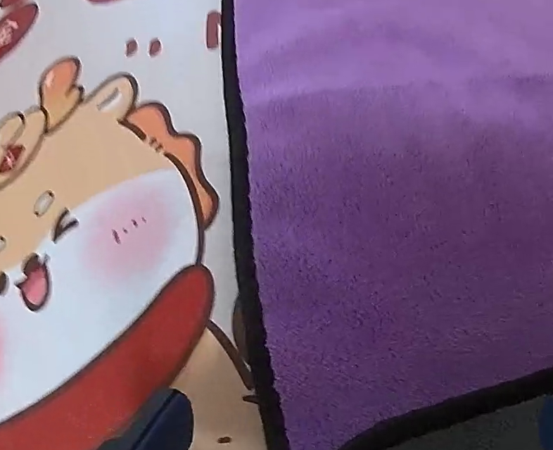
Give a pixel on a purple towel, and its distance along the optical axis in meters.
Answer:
(456, 135), 0.168 meters

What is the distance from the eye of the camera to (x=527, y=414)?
4.33 inches

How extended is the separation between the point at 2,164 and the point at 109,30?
3.74 inches

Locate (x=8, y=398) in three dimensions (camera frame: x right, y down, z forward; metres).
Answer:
(-0.120, 0.068, 0.150)

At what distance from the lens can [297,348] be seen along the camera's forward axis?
14.1cm

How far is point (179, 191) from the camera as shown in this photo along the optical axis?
175 mm

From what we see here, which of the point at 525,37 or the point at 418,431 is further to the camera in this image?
the point at 525,37

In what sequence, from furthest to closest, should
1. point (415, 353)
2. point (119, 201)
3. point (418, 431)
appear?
point (119, 201), point (415, 353), point (418, 431)

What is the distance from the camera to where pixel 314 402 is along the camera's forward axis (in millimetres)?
134

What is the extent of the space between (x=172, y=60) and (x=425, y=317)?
0.554 ft

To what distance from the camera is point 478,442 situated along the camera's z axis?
109 mm

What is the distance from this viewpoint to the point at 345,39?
193 millimetres

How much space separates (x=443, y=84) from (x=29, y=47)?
0.816 ft

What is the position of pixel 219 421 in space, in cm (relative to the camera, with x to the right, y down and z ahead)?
(-2.2, 6.7, 13.9)

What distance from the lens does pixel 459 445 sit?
0.355 ft

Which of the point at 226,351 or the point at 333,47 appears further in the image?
the point at 333,47

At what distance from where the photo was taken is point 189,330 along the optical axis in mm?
153

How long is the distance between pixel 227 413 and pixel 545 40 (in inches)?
9.38
